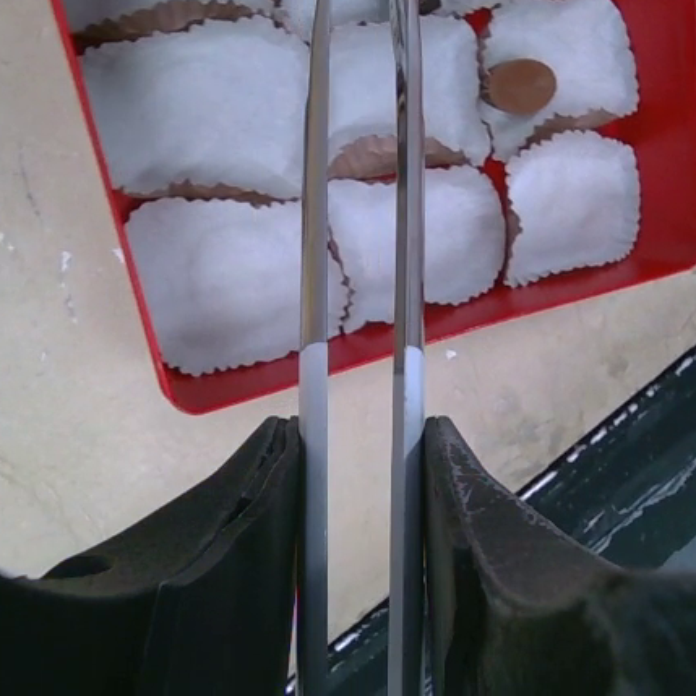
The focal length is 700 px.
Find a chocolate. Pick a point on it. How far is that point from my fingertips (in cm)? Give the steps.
Where the fingertips would meet: at (364, 431), depth ≈ 14.8 cm
Chocolate: at (521, 83), depth ≈ 31.8 cm
Ahead = object depth − fingertip depth = 31.8 − 14.8 = 17.0 cm
Right of the fingertips ≈ 6.2 cm
Down from the fingertips ≈ -13.0 cm
Total distance = √(ahead² + right² + down²) = √(17.0² + 6.2² + (-13.0)²) = 22.3 cm
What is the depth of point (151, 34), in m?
0.261
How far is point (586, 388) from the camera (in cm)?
39.8
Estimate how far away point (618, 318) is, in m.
0.395
